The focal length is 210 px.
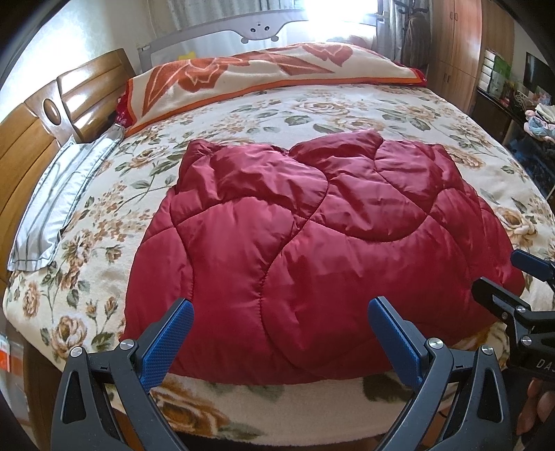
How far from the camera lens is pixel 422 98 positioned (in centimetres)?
78.0

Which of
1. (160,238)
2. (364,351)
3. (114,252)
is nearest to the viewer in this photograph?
(364,351)

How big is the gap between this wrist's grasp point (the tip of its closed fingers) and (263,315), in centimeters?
5.4

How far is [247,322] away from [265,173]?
0.184m

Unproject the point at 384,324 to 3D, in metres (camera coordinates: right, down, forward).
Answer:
(0.053, 0.045, 0.093)

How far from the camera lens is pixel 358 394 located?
0.635ft

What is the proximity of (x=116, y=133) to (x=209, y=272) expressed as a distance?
3.610ft

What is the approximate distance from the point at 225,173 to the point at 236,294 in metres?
0.176

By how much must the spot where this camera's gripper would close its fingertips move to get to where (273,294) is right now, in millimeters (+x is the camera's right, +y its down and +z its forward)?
(-5, 17, 49)

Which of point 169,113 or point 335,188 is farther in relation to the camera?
point 169,113

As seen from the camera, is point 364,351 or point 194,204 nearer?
point 364,351

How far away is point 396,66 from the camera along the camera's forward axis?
0.876 meters

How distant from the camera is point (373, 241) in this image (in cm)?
19.4

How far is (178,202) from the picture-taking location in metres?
0.266

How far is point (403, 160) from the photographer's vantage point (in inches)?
10.50

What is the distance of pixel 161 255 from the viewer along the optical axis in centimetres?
21.3

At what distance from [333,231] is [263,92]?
3.079 feet

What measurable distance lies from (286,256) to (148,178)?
0.532 meters

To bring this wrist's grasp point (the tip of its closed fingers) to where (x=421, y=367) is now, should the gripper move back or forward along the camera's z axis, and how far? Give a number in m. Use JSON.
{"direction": "back", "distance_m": 0.074}

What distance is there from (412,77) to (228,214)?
1470mm

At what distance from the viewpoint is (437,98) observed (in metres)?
0.803

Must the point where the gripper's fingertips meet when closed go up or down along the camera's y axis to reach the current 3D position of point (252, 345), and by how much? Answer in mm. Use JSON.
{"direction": "down", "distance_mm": 58}

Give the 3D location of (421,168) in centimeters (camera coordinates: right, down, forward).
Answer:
(20.3, -9.3, 24.9)

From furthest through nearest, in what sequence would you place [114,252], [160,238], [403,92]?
1. [403,92]
2. [114,252]
3. [160,238]

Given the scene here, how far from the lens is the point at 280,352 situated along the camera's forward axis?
0.160 meters

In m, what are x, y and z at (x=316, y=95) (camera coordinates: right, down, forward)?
(0.158, -0.588, 0.772)

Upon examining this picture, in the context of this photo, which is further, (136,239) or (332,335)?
(136,239)
